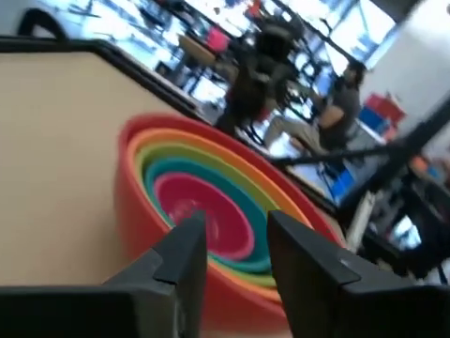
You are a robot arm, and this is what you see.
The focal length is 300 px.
Operator: gripper pushed 140 mm where it points... still short of the red bowl at pixel (238, 311)?
Robot: No.
Operator: sideways + vertical offset from gripper axis to the red bowl at pixel (238, 311)
Robot: 9 mm to the right, then 98 mm down.
